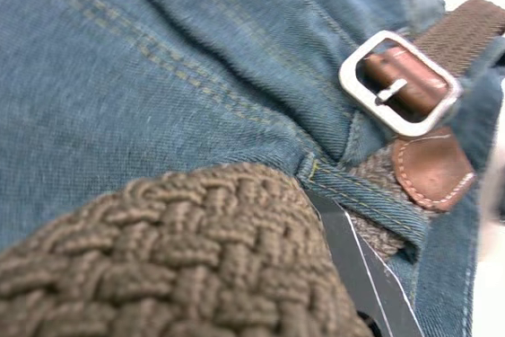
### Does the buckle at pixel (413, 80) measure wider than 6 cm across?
no

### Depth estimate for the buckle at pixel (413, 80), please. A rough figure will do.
I'd say 12 cm.

